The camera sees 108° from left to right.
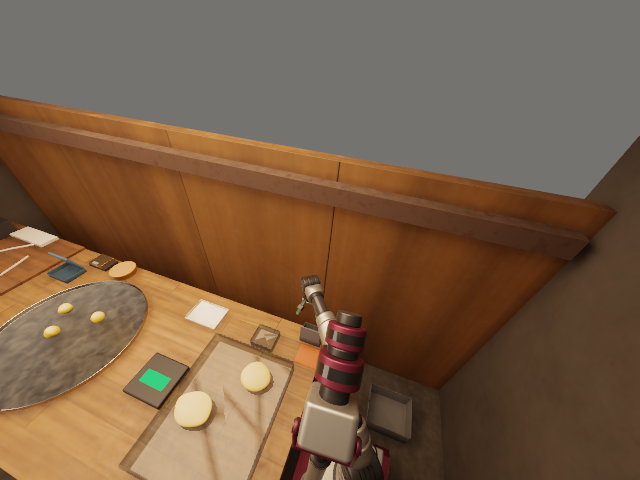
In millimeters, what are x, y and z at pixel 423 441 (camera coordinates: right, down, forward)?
(728, 1417, 1633)

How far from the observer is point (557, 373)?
913 mm

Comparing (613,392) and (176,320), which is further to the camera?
(176,320)

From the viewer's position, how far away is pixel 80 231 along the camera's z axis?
2.35 m

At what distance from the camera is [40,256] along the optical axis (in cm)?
176.7

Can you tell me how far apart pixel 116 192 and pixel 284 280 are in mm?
1447

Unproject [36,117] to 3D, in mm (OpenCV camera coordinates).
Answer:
(-1919, -829, 1572)

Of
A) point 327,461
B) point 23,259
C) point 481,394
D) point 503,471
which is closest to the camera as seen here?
point 327,461

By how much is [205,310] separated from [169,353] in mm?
296

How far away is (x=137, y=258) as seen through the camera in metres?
2.28

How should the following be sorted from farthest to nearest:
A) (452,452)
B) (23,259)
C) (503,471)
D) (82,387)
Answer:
(23,259), (452,452), (82,387), (503,471)

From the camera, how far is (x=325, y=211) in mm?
1252

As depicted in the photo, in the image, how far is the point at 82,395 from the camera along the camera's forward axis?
1117mm

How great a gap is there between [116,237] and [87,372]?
1.41 m

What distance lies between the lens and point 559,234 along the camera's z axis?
88.7 centimetres

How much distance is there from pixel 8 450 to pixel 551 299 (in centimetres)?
238.8

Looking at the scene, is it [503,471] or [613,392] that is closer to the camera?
[613,392]

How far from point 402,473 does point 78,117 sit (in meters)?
3.05

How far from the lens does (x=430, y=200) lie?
3.401 ft

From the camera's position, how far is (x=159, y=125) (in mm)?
1335

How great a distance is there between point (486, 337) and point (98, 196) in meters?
2.98

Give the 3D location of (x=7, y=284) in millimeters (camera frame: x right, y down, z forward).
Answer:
(-2090, 298, 1553)
